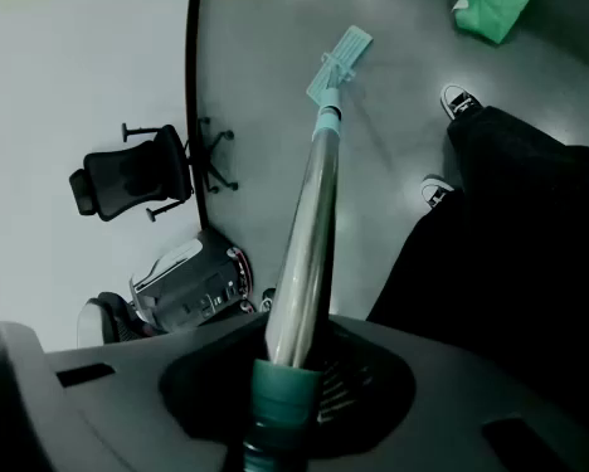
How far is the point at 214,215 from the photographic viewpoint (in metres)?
1.920

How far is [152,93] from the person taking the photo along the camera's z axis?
3.403ft

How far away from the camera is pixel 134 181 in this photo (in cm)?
116.3

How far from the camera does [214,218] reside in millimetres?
1950

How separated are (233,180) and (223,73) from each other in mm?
802

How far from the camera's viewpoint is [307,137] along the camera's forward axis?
0.844 m

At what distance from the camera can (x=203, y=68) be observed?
109.7 centimetres

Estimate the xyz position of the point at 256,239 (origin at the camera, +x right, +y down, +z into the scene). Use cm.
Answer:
(-31.7, 3.4, 155.6)

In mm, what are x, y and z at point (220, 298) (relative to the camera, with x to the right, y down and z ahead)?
(-710, 620, 1758)

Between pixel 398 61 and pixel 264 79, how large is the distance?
2.296ft

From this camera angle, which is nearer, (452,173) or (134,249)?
(452,173)

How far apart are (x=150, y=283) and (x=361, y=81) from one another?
2023mm

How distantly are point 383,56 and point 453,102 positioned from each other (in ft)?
0.984

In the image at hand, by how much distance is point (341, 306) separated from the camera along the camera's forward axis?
1.172 m

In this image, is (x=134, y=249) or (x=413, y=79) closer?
(x=413, y=79)

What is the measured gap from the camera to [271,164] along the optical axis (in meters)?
1.082

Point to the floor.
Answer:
(269, 33)

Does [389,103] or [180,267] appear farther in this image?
[180,267]
